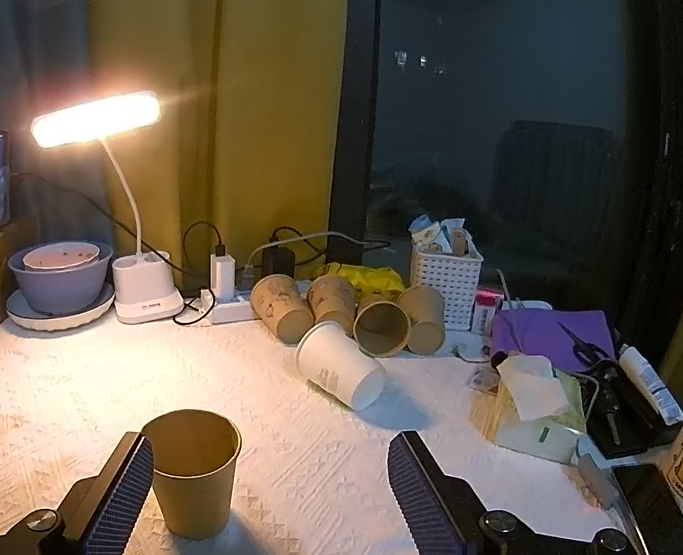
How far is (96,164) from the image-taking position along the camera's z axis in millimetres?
530

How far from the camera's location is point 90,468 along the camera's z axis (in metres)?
0.28

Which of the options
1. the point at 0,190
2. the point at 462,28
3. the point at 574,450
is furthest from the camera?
the point at 462,28

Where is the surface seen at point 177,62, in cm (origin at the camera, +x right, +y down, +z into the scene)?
(-20.9, -30.3, 49.0)

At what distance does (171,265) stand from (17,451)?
36.4 centimetres

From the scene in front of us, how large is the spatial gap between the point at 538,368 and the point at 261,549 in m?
0.33

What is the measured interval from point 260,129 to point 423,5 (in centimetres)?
38.6

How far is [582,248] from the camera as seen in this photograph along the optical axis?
932 mm

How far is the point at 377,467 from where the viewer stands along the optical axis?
1.127ft

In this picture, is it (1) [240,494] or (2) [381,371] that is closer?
(1) [240,494]

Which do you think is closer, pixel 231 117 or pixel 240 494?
pixel 240 494

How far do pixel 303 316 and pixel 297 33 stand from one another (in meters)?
0.39

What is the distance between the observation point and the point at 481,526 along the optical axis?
0.07 metres

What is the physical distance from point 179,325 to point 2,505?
36.2 centimetres

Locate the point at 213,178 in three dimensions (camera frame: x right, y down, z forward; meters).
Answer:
(-0.185, -0.151, 0.592)

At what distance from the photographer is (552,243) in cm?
88.7

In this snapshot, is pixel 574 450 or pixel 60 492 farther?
pixel 574 450

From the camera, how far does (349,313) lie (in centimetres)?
54.7

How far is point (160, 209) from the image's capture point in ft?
1.88

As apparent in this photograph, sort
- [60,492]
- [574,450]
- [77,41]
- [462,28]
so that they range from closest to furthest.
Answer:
[60,492] → [574,450] → [77,41] → [462,28]

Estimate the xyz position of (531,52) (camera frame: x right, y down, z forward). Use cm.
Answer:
(41.1, -47.0, 71.7)

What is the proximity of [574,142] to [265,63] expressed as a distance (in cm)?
70.1

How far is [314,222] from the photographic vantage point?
65.6 cm
